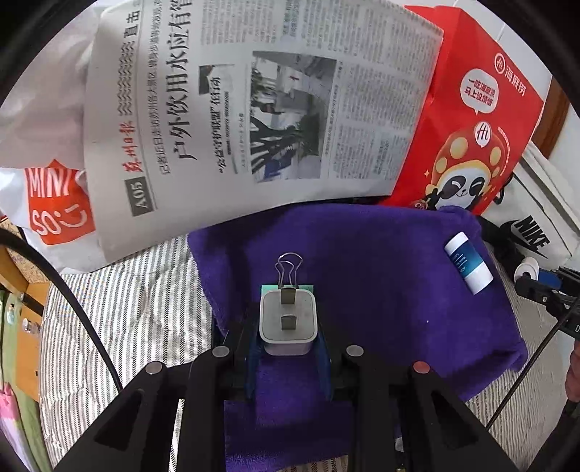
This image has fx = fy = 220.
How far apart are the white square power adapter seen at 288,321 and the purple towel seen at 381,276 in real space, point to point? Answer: Approximately 14.8 cm.
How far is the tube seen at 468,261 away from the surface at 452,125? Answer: Approximately 15.7 cm.
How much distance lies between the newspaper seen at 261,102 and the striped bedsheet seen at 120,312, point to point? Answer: Approximately 22.1 cm.
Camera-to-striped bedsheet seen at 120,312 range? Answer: Approximately 16.5 cm.
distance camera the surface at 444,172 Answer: Approximately 19.8 cm.
